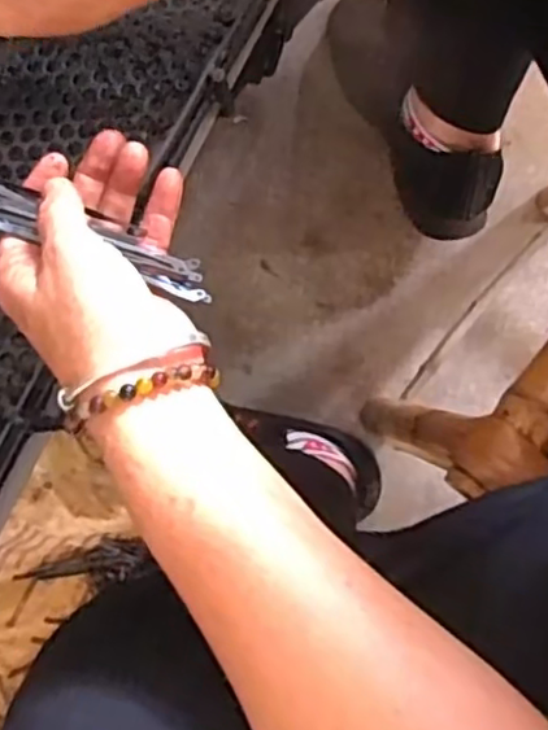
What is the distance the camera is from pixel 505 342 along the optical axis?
0.79m

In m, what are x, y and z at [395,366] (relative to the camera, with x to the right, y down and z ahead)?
(0.110, -0.004, 0.772)

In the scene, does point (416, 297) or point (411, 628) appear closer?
point (411, 628)

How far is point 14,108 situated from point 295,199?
1.281 ft

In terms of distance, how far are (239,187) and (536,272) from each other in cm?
29.3

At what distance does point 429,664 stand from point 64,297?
0.17 metres

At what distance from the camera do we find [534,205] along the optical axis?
2.554 ft

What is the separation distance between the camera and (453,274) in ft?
2.52

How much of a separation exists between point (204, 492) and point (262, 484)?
0.02 metres

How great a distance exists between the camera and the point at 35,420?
15.73 inches

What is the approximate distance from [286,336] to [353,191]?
0.15 meters

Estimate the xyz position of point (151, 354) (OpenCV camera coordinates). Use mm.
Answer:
(-45, -5, 296)

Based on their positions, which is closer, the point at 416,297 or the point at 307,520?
the point at 307,520

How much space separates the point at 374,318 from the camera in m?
0.77

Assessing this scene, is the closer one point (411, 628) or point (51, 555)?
point (411, 628)

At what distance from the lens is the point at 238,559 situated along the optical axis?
28.5cm

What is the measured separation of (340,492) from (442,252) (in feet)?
0.86

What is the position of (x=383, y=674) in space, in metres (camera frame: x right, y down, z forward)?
(0.032, 0.091, 0.278)

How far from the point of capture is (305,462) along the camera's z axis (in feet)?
2.12

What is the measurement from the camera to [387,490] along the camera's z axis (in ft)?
2.54

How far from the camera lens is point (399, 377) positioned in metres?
0.77
